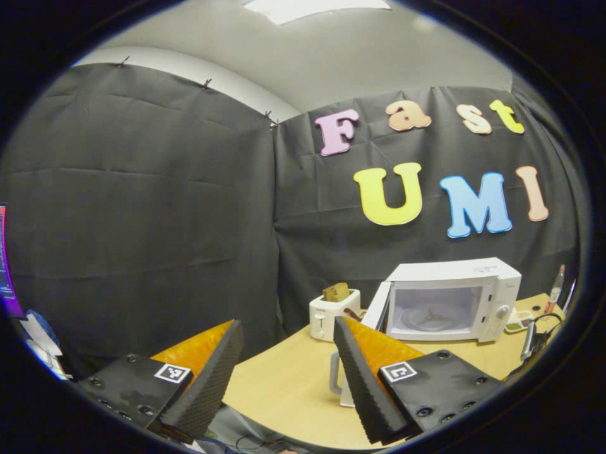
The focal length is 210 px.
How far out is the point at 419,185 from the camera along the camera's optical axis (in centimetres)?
81.4

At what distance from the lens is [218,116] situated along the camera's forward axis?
949 millimetres

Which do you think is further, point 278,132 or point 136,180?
point 278,132

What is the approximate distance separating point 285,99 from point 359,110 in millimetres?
1972

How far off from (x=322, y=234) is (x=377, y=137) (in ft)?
2.28

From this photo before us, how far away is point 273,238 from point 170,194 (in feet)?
2.01

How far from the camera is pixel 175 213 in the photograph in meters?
0.69

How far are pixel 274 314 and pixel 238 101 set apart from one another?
158.5 centimetres

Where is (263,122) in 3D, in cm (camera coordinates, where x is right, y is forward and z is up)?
(-27.5, 128.0, 87.4)

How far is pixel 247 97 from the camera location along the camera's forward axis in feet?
6.12

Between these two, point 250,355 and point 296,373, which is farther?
point 250,355

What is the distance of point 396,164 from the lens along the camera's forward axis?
890 mm

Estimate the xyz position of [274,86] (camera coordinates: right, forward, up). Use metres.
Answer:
(-0.353, 2.155, 2.236)

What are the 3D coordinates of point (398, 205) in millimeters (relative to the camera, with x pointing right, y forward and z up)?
(446, 862, 113)

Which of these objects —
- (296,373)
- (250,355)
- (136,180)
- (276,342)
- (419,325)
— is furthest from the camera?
(276,342)

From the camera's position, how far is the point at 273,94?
2.29m

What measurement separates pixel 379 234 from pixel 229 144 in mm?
954

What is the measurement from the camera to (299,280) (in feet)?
3.50

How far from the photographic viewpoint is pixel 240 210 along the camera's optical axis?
969mm

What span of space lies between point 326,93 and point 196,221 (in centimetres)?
264.4

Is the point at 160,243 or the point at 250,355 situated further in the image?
the point at 250,355

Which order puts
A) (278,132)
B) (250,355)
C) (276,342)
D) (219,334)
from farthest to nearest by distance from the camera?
1. (278,132)
2. (276,342)
3. (250,355)
4. (219,334)

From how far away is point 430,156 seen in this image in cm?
79.0
